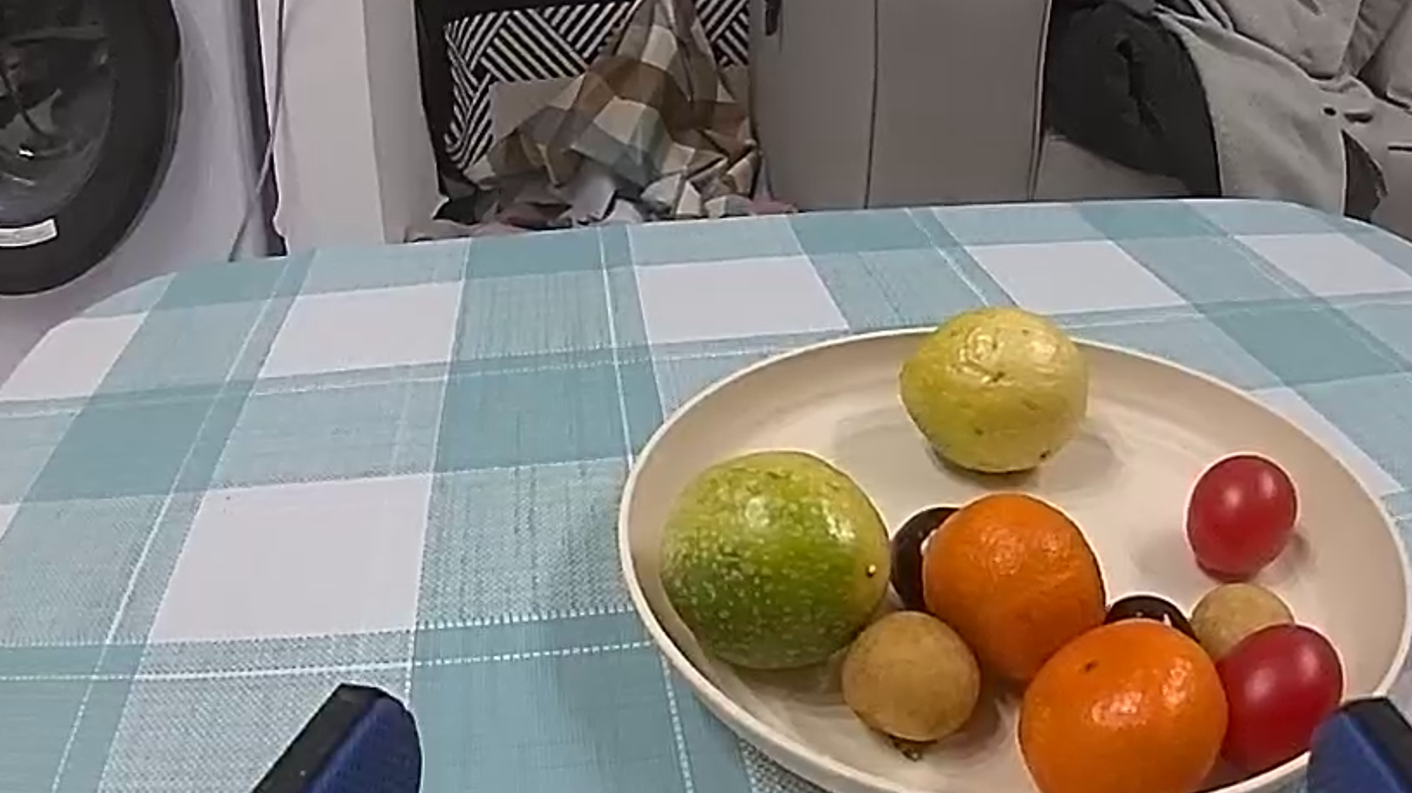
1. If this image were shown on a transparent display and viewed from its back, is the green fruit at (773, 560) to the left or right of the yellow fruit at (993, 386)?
right
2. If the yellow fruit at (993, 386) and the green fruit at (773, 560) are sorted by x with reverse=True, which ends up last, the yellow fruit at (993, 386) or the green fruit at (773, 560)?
the green fruit
